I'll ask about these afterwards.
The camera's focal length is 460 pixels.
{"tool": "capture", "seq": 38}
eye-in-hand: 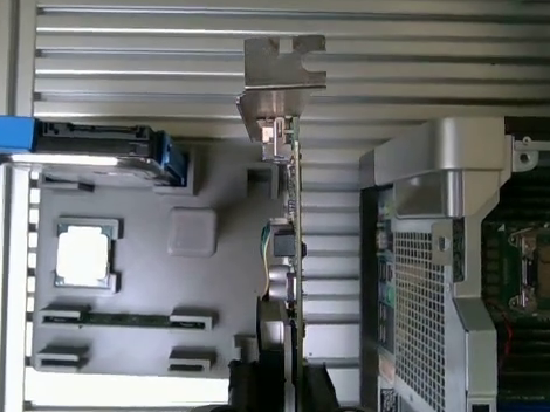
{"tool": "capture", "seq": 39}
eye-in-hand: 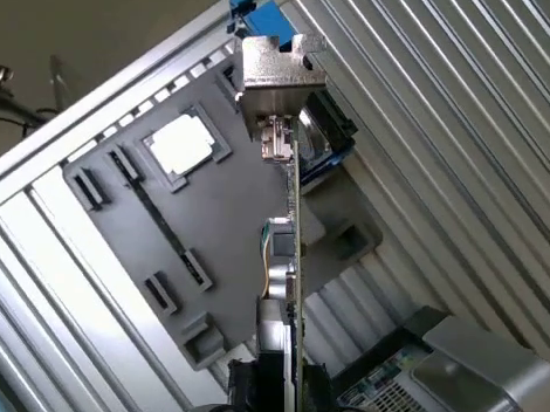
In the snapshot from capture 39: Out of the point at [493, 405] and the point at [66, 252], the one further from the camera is the point at [66, 252].
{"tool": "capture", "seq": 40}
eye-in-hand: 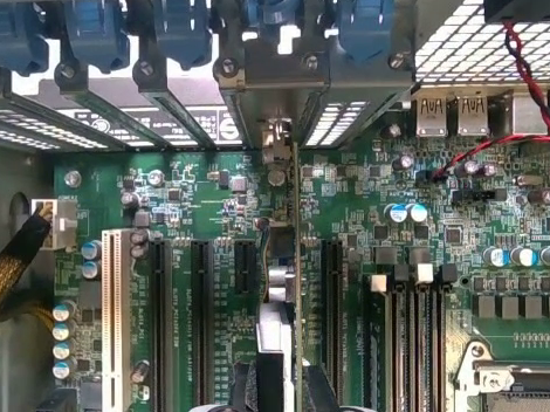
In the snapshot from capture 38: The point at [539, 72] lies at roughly 17.7 inches from the camera.
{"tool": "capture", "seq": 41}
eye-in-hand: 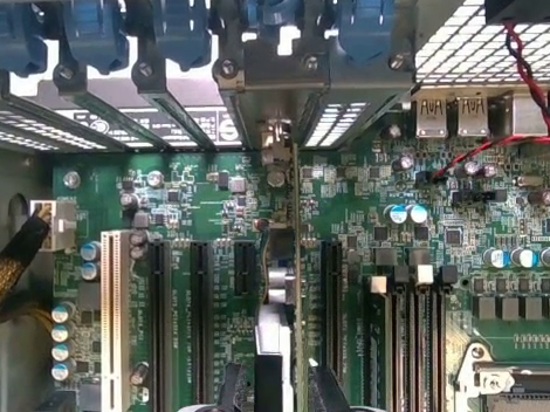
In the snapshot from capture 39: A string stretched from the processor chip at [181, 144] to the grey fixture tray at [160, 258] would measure 4.0 inches.
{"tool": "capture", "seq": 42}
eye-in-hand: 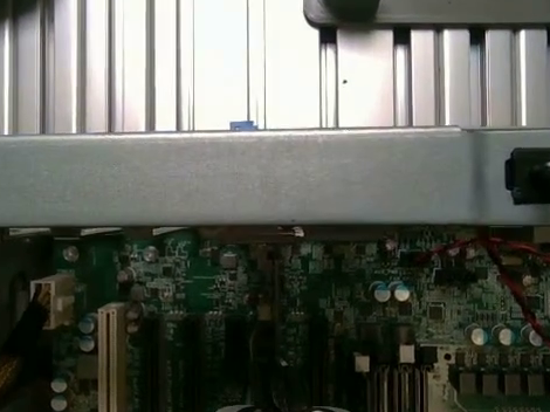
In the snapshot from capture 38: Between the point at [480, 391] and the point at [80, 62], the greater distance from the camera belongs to the point at [80, 62].
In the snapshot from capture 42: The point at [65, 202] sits 3.1 inches from the camera.
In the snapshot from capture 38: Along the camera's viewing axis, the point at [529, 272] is 16.4 inches out.
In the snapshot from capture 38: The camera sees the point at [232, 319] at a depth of 16.1 inches.
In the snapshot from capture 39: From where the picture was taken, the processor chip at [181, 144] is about 15.5 inches away.
